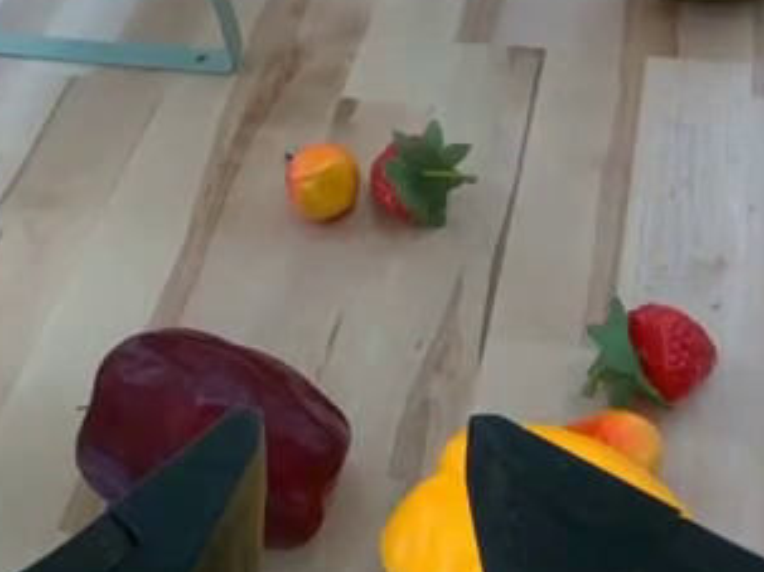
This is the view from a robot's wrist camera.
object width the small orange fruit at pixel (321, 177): 0.028m
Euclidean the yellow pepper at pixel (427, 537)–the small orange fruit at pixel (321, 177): 0.163m
